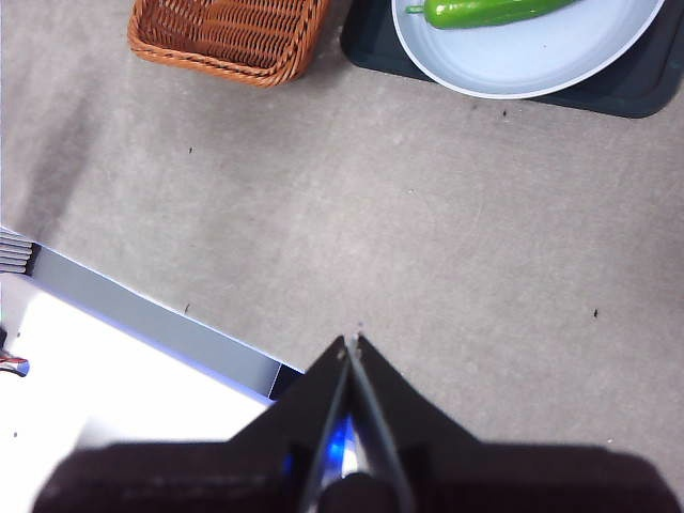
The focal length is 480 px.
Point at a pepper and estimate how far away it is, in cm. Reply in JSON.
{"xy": [456, 16], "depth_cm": 37.6}
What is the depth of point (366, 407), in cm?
10.0
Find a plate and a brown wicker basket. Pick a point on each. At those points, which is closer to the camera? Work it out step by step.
Plate: at (540, 56), depth ≈ 37.0 cm
Brown wicker basket: at (250, 42), depth ≈ 45.7 cm
Comparison: 37.0 < 45.7
Closer to the camera: plate
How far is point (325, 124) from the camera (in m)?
0.436
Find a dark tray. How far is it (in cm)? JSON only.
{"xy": [639, 82], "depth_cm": 34.6}
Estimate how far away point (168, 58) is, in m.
0.427
